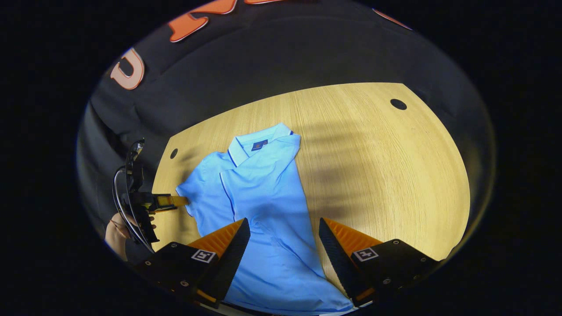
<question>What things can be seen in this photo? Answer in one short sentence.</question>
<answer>A blue collared shirt on a light wooden table, gripper fingers in black and orange, another robot gripper on the left, and a dark cloth backdrop with orange lettering.</answer>
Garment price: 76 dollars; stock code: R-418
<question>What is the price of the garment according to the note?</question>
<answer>76 dollars</answer>
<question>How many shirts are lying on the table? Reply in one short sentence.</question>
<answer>There is one shirt on the table.</answer>
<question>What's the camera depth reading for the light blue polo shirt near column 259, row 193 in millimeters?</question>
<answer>269</answer>
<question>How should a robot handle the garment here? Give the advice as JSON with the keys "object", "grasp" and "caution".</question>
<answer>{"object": "shirt", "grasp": "pinch the fabric gently at an edge or corner", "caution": "lift slowly so the cloth does not bunch up or snag"}</answer>
